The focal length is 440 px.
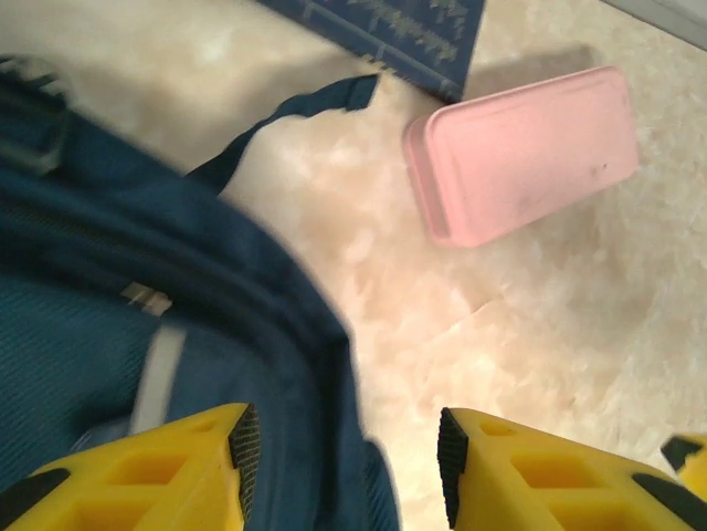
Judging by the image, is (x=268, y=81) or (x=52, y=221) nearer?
(x=52, y=221)

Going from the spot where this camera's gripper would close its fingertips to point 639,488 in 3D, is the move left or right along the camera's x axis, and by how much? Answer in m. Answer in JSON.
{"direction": "right", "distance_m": 0.041}

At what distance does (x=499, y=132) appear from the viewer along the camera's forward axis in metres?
0.280

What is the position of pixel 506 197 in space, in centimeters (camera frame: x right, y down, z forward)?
(10.6, -4.7, 28.6)

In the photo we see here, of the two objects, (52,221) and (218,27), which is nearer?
(52,221)

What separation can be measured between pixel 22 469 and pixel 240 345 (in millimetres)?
79

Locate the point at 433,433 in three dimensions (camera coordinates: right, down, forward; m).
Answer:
(0.062, 0.116, 0.308)

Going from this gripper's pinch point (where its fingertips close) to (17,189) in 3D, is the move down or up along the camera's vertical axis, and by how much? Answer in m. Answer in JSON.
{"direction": "up", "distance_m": 0.062}

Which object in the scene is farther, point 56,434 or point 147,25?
point 147,25

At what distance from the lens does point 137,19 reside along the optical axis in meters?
0.212

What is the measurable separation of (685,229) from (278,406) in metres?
0.464

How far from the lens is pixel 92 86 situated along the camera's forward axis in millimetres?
205

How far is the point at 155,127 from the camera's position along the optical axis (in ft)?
0.717

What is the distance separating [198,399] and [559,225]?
0.311 meters

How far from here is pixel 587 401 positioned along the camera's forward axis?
38.2cm

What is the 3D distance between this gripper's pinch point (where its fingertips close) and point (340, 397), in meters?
0.107

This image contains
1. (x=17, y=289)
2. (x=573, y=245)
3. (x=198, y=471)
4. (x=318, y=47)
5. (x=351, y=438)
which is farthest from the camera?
(x=573, y=245)

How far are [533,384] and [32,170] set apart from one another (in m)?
0.353

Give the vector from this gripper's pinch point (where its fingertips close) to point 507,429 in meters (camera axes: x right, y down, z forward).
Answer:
(0.029, -0.005, -0.014)

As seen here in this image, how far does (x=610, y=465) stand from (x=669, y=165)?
1.529 feet

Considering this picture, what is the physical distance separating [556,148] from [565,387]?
7.88 inches

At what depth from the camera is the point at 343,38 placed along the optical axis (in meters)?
0.253

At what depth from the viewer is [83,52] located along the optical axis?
0.203 m

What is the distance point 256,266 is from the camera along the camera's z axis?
19.6 cm

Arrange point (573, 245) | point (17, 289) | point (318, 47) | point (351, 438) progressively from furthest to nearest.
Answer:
1. point (573, 245)
2. point (318, 47)
3. point (351, 438)
4. point (17, 289)

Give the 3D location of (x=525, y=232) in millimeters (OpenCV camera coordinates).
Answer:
(139, -28, 337)

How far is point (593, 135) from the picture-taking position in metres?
0.322
